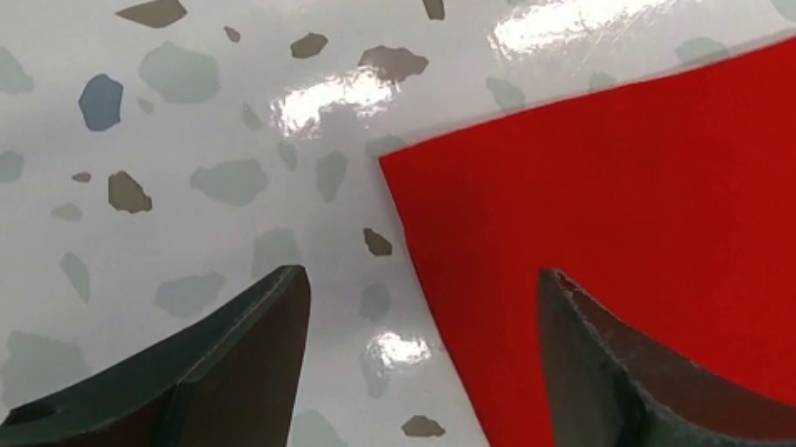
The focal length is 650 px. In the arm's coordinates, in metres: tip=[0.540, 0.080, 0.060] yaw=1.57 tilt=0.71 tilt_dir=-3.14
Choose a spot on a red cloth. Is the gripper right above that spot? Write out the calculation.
Red cloth: pixel (770, 207)
Where the gripper would land: (426, 236)
Error right in the picture ≈ 0.103 m
Error up in the picture ≈ 0.009 m
Picture right, in the arm's axes = (cos(yaw), sin(yaw)) = (cos(1.57), sin(1.57)) = (0.001, 1.000)
Picture up, in the arm's axes = (-sin(yaw), cos(yaw)) = (-1.000, 0.001)
Move = error right × picture right + error up × picture up = 0.103 × (0.001, 1.000) + 0.009 × (-1.000, 0.001) = (-0.009, 0.103) m
Goal = tip + move = (0.540, 0.080) + (-0.009, 0.103) = (0.531, 0.183) m
Length of the move = √((-0.009)² + 0.103²) = 0.103 m
Lined up (within 0.02 m)? 0.103 ≥ 0.02, so no
